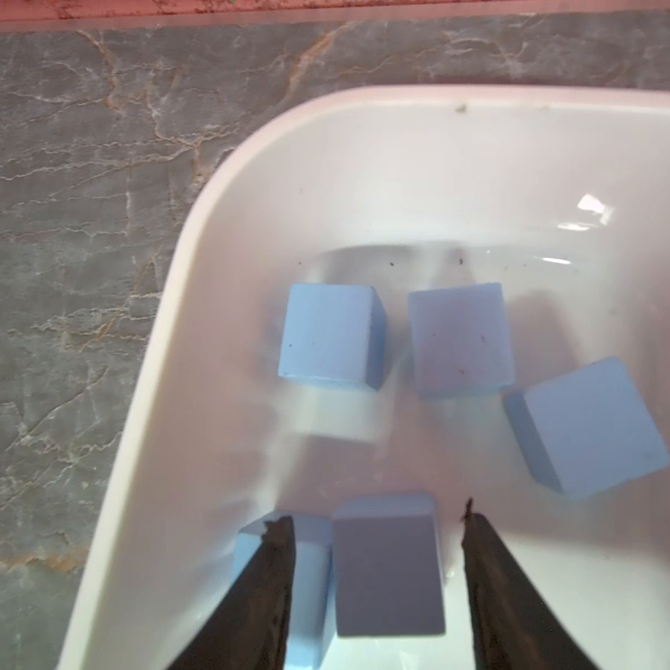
Which way should I slide the picture under the crop box to centre the small blue cube @ [588, 438], left or right?
Answer:
left
Swiping the small blue cube @ [588, 438] toward the gripper: left or right, from the camera's view?
Answer:
left
If paint floods the photo upward from the bottom, does the small blue cube @ [588, 438] stay clear of it longer than the blue brick @ [312, 578]?
Answer:
yes
